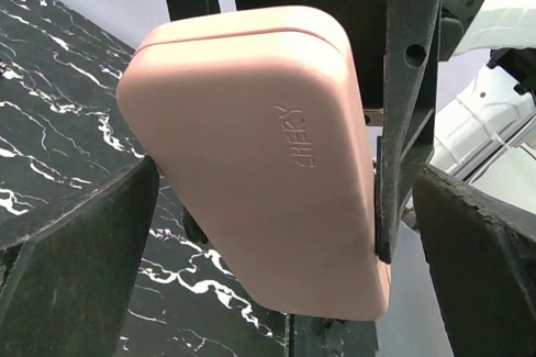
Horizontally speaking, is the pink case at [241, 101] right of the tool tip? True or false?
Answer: false
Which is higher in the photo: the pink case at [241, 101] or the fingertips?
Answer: the pink case at [241, 101]
